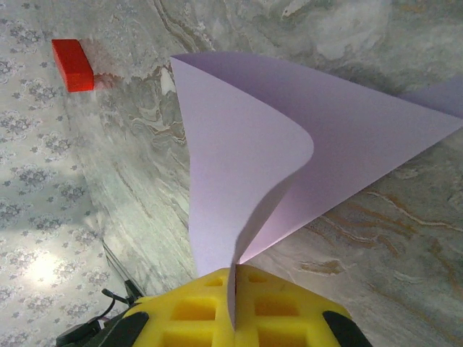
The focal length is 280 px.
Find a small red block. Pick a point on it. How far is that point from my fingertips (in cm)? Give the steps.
Where the fingertips would meet: pixel (235, 280), depth ≈ 9.3 cm
Small red block: pixel (74, 68), depth ≈ 33.1 cm
Ahead = object depth - fingertip depth = 33.1 - 9.3 = 23.8 cm
Right of the fingertips ≈ -18.7 cm
Down from the fingertips ≈ -16.0 cm
Distance = √(ahead² + right² + down²) = √(23.8² + (-18.7)² + (-16.0)²) = 34.2 cm
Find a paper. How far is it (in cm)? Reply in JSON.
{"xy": [285, 112], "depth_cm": 10.8}
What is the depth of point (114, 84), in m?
0.28
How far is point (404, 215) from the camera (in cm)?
8.8
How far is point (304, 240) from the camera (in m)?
0.13
